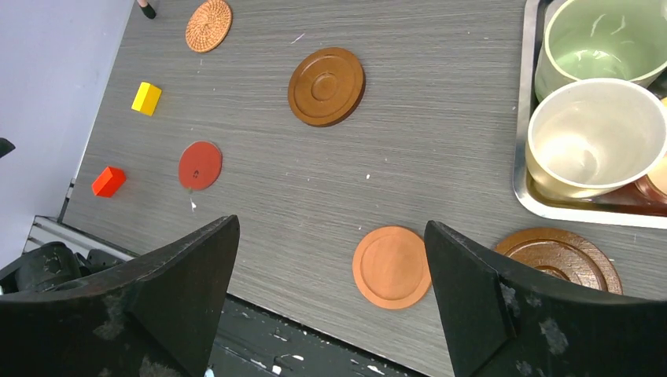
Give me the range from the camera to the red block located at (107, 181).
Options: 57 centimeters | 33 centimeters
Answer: 57 centimeters
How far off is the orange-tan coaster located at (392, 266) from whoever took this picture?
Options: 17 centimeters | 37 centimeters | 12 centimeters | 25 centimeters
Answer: 37 centimeters
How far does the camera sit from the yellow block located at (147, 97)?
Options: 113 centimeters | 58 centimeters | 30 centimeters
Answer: 58 centimeters
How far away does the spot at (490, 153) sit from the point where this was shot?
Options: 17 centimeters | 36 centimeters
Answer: 36 centimeters
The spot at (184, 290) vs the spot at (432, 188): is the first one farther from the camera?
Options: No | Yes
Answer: No
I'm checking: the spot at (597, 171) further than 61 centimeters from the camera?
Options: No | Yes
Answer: No
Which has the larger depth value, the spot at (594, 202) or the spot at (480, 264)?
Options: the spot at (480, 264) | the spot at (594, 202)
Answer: the spot at (594, 202)
